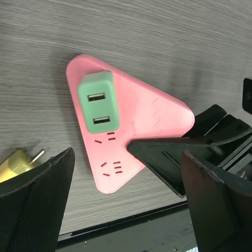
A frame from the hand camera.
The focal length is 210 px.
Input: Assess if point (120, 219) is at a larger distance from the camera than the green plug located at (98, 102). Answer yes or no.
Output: yes
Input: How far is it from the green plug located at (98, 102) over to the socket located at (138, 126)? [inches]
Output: 2.6 in or so.
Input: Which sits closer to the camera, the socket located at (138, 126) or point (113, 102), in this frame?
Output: Point (113, 102) is closer.
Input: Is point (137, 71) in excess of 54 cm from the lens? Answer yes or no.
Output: no
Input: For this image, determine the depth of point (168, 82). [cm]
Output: Around 27.5 cm.
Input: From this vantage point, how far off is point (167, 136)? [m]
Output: I'd estimate 0.210 m.
